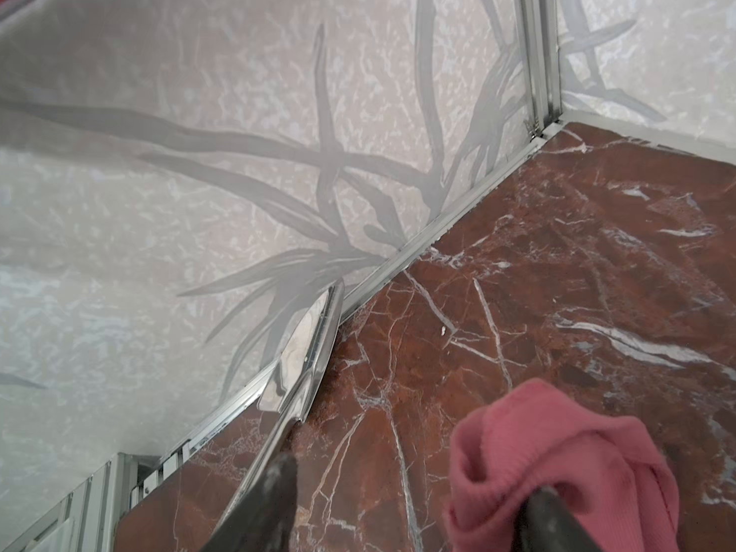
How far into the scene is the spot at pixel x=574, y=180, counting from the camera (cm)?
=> 35.5 cm.
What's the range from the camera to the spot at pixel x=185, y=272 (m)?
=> 0.387 m.
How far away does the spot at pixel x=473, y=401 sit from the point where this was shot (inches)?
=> 11.1 in.
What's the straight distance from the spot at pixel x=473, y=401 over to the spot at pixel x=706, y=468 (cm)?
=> 15.0 cm.
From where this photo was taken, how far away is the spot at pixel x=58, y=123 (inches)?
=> 11.2 in.
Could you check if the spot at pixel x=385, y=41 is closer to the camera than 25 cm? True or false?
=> False.
